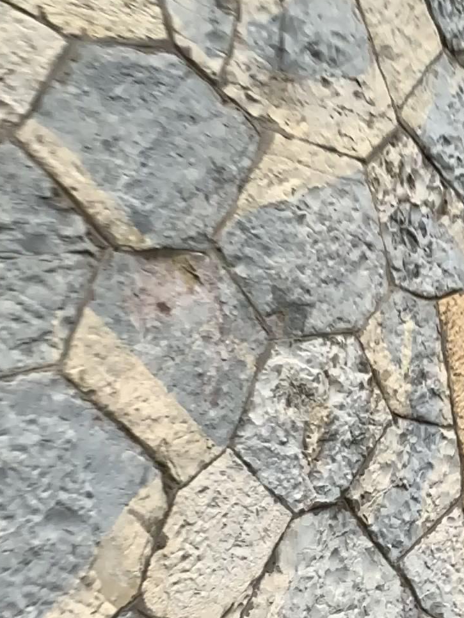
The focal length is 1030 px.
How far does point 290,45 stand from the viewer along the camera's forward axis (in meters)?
2.06

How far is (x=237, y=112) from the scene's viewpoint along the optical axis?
6.37 feet

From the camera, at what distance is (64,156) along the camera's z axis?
165cm

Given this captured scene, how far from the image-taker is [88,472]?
1631 mm

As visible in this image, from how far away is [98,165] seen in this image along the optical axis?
170 centimetres

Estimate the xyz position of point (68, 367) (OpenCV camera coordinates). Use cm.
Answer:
(-26, 9, 162)

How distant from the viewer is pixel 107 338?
168 cm

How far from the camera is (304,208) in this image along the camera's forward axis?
2030mm

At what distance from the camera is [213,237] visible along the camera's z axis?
1.86m

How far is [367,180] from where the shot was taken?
7.15ft
